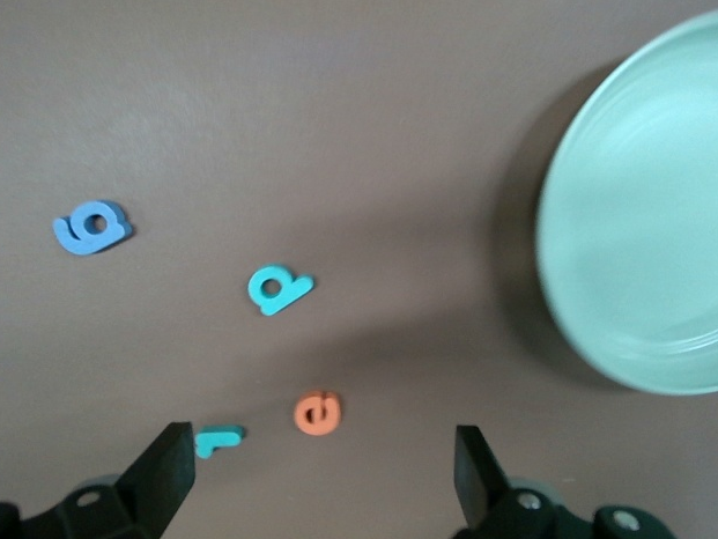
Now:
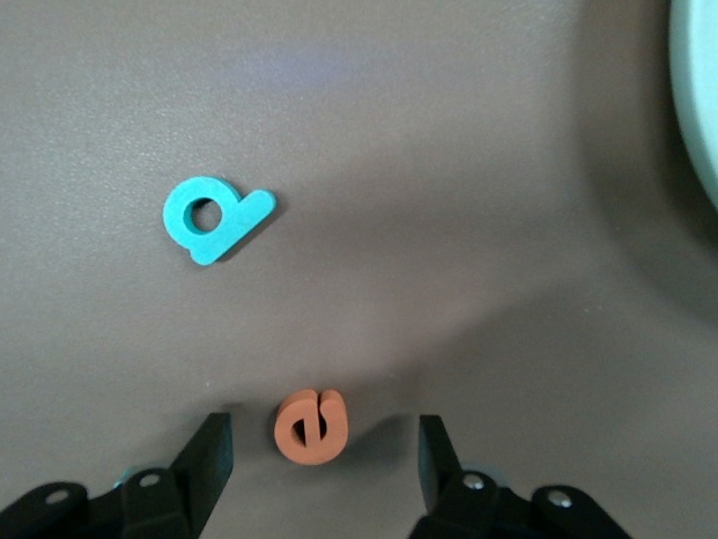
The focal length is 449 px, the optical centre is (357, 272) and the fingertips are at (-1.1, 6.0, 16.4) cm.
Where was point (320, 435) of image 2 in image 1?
[323, 418]
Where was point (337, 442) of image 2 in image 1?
[333, 422]
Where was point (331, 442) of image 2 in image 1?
[329, 422]
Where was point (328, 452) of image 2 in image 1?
[328, 428]
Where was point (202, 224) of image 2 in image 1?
[269, 293]
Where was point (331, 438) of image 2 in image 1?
[329, 420]
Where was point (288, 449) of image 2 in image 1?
[302, 425]
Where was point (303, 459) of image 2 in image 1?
[312, 432]
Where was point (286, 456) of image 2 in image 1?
[301, 429]
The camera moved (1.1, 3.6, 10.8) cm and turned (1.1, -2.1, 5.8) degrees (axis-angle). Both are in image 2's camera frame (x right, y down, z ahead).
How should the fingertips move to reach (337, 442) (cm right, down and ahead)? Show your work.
In image 1: (333, 422)
Lens distortion: small
Without the rotation = (333, 422) rotated by (-1.1, 2.1, -5.8) degrees = (365, 432)
Disparity in x = 365 - 337 = 28 px
Pixels from centre = 365 - 357 = 8 px
Depth = (focal length * move right - pixels from centre * move ahead) / disparity = (449 * 1.1 - 8 * 10.8) / 28 = (493.9 - 86.4) / 28 = 407.5 / 28 = 14.6 cm
Right of the camera = (x - centre x) * depth / focal length = (337 - 357) * 14.6 / 449 = -0.7 cm
Down from the camera = (y - centre y) * depth / focal length = (442 - 272) * 14.6 / 449 = 5.5 cm
From the fingertips = (right, down, depth) - fingertips = (-0.7, 5.5, 14.6) - (-1.1, 6.0, 16.4) = (0.4, -0.5, -1.8) cm
Between the fingers? yes
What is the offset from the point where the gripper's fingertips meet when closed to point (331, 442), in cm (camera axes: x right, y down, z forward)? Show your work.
In image 1: (329, 422)
Lens distortion: small
Without the rotation = (329, 422) rotated by (-1.1, 2.1, -5.8) degrees = (361, 433)
Disparity in x = 361 - 331 = 30 px
Pixels from centre = 361 - 357 = 4 px
Depth = (focal length * move right - pixels from centre * move ahead) / disparity = (449 * 1.1 - 4 * 10.8) / 30 = (493.9 - 43.2) / 30 = 450.7 / 30 = 15.0 cm
Right of the camera = (x - centre x) * depth / focal length = (331 - 357) * 15.0 / 449 = -0.9 cm
Down from the camera = (y - centre y) * depth / focal length = (442 - 272) * 15.0 / 449 = 5.7 cm
From the fingertips = (right, down, depth) - fingertips = (-0.9, 5.7, 15.0) - (-1.1, 6.0, 16.4) = (0.2, -0.3, -1.4) cm
Between the fingers? yes
